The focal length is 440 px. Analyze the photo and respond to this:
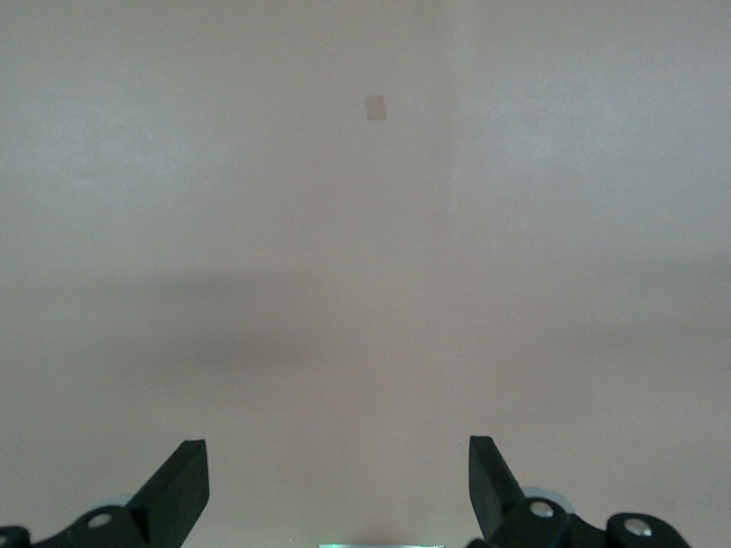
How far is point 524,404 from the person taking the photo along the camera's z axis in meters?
0.625

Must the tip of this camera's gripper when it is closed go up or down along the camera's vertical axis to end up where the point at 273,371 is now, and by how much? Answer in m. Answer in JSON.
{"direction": "down", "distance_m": 0.069}

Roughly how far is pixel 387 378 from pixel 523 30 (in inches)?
18.79

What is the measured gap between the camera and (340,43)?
53.8 centimetres

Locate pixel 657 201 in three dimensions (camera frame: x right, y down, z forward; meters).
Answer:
(0.371, -0.100, 0.565)

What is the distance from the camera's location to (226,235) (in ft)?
1.930

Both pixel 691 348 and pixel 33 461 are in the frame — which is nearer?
pixel 691 348

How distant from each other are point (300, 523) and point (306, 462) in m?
0.105

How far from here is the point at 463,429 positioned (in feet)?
2.083

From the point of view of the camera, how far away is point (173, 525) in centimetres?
12.4

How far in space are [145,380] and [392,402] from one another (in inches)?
13.98

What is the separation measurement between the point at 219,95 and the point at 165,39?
0.302 feet

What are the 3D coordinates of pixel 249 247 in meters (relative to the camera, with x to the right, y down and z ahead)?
(-0.159, -0.042, 0.591)

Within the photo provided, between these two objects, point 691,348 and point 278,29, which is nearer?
point 278,29

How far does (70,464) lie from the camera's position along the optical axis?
66.0cm

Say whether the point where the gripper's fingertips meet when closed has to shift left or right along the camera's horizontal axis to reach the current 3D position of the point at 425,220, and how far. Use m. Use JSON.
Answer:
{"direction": "right", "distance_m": 0.084}

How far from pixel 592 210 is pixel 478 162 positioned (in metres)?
0.162

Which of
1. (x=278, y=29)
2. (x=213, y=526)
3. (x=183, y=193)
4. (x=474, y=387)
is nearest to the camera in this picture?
(x=278, y=29)

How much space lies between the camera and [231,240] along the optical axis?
589 mm

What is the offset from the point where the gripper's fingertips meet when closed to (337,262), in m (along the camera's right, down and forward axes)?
(-0.032, -0.085, 0.427)

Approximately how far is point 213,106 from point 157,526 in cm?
54.2

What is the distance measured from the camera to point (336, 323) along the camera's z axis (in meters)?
0.608

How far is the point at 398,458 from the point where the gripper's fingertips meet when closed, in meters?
0.525

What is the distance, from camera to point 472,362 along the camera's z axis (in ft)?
2.015

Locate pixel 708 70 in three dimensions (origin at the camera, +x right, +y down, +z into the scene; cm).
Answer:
(41.1, -25.3, 53.3)

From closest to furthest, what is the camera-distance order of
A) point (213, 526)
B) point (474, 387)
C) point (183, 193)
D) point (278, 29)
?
point (278, 29), point (183, 193), point (474, 387), point (213, 526)
